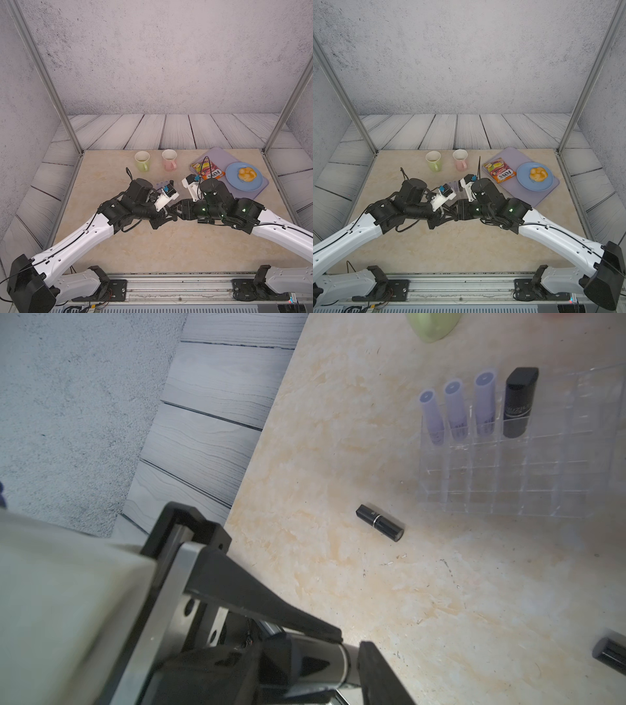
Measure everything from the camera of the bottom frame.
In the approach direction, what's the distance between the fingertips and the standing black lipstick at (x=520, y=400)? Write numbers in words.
sixteen centimetres
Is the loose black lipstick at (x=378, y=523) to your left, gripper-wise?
no
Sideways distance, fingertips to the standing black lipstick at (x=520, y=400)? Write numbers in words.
right: nineteen centimetres
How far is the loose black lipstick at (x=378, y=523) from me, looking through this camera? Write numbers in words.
thirty-two centimetres
